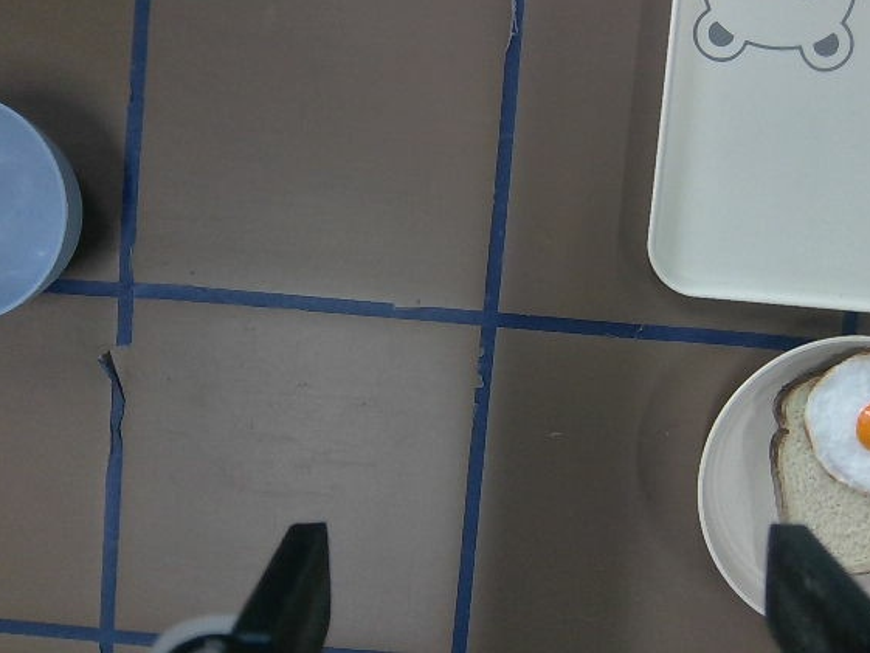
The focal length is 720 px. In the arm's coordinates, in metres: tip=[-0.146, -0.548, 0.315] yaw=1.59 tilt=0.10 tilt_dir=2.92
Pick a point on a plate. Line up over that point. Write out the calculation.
Plate: at (738, 514)
Spot straight below the gripper: (498, 361)
Offset right in the image ≈ 0.158 m
Offset up in the image ≈ -0.106 m
Image right, in the arm's axes = (cos(yaw), sin(yaw)) = (cos(1.59), sin(1.59)) = (-0.019, 1.000)
Image up, in the arm's axes = (-sin(yaw), cos(yaw)) = (-1.000, -0.019)
Move = offset right · image right + offset up · image up = 0.158 · (-0.019, 1.000) + (-0.106) · (-1.000, -0.019) = (0.103, 0.160) m
New position = tip + move = (-0.146, -0.548) + (0.103, 0.160) = (-0.043, -0.388) m
Distance to move = √(0.103² + 0.160²) = 0.190 m
Lined up before the move (within 0.02 m)? 0.190 ≥ 0.02, so no
